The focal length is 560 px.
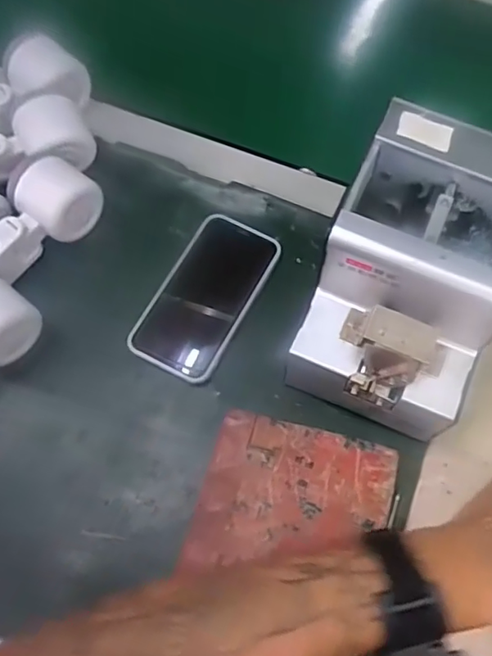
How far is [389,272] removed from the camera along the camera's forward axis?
34.8 cm

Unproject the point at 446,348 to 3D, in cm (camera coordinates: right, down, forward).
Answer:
(13.8, 1.4, 37.7)

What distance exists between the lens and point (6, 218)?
1.510 ft

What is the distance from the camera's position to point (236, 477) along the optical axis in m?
0.39

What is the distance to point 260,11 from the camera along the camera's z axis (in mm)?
1157

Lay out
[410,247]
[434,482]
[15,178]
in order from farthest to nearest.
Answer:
[15,178], [434,482], [410,247]

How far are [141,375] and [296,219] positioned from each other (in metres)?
0.19

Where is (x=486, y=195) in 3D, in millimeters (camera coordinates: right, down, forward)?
(162, -89, 371)

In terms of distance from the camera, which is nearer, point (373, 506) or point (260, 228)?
point (373, 506)

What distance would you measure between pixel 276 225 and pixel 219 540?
10.69 inches

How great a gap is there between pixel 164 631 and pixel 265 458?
145 mm

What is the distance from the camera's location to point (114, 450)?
442 millimetres

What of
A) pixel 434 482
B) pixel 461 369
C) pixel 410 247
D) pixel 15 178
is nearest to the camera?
pixel 410 247

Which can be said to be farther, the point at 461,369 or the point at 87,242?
the point at 87,242

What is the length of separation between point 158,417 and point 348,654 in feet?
0.75

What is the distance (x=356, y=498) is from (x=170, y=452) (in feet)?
0.48

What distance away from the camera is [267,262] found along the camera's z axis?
0.49 m

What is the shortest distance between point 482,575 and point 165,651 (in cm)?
16.7

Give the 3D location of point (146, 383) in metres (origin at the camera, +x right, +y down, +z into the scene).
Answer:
(-0.078, 0.045, 0.456)

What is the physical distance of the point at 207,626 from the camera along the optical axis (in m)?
0.28

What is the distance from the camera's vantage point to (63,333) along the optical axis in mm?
471

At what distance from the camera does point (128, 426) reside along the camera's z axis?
0.45 metres

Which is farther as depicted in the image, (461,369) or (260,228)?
(260,228)
